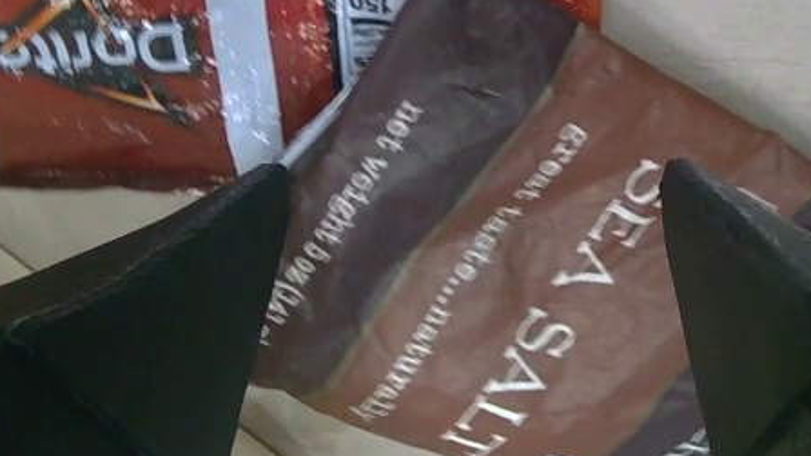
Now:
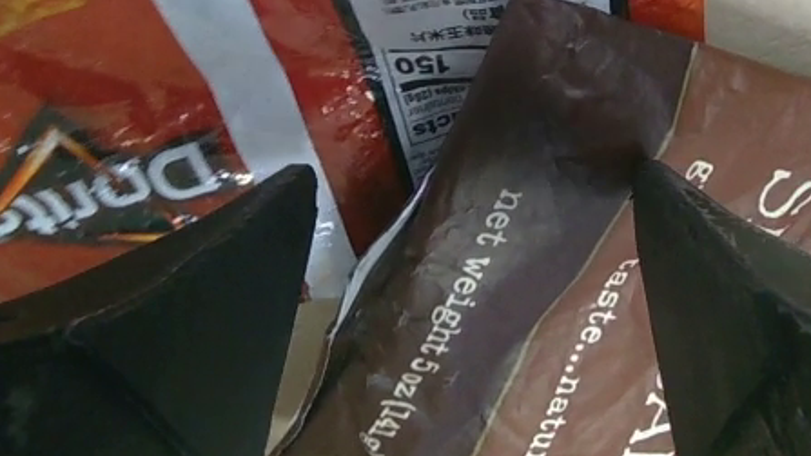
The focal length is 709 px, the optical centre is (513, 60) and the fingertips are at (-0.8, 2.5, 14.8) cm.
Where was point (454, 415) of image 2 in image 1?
[334, 316]
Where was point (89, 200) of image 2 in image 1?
[88, 52]
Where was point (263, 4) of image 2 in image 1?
out of view
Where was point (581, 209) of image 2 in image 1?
[467, 136]
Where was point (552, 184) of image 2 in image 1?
[447, 106]
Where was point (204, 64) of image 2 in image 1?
out of view
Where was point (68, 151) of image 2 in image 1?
[82, 5]
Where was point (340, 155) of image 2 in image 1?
[291, 67]
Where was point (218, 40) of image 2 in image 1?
out of view
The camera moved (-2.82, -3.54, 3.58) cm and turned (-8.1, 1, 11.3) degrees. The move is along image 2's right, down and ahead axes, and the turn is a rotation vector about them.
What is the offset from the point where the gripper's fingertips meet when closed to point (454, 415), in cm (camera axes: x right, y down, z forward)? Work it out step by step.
Same point in image 1: (334, 316)
Lens distortion: small
With the camera's turn undone = (334, 316) rotated by (8.1, -1, -11.3) degrees = (371, 238)
Disparity in y = 238 − 415 = -177 px
Pixels from centre = 238 − 60 = 178 px
Depth = (focal length × move down − pixels from centre × move ahead) / disparity = (709 × (-3.54) − 178 × 3.58) / (-177) = (-2509.86 − 637.24) / (-177) = -3147.1 / (-177) = 17.8 cm
Right of the camera = (x − centre x) × depth / focal length = (454 − 513) × 17.8 / 709 = -1.5 cm
Down from the camera = (y − centre y) × depth / focal length = (415 − 60) × 17.8 / 709 = 8.9 cm
From the fingertips = (right, down, depth) − fingertips = (-1.5, 8.9, 17.8) − (-0.8, 2.5, 14.8) = (-0.7, 6.4, 3.0) cm
Between the fingers? no
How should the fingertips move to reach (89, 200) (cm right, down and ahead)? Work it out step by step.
Same point in image 1: (88, 52)
Lens distortion: small
With the camera's turn undone = (88, 52) rotated by (8.1, -1, -11.3) degrees = (67, 37)
Disparity in y = 37 − 200 = -163 px
Pixels from centre = 37 − 60 = -23 px
Depth = (focal length × move down − pixels from centre × move ahead) / disparity = (709 × (-3.54) − (-23) × 3.58) / (-163) = (-2509.86 − (-82.34)) / (-163) = -2427.52 / (-163) = 14.9 cm
Right of the camera = (x − centre x) × depth / focal length = (89 − 513) × 14.9 / 709 = -8.9 cm
Down from the camera = (y − centre y) × depth / focal length = (200 − 60) × 14.9 / 709 = 2.9 cm
From the fingertips = (right, down, depth) − fingertips = (-8.9, 2.9, 14.9) − (-0.8, 2.5, 14.8) = (-8.1, 0.4, 0.1) cm
Between the fingers? no
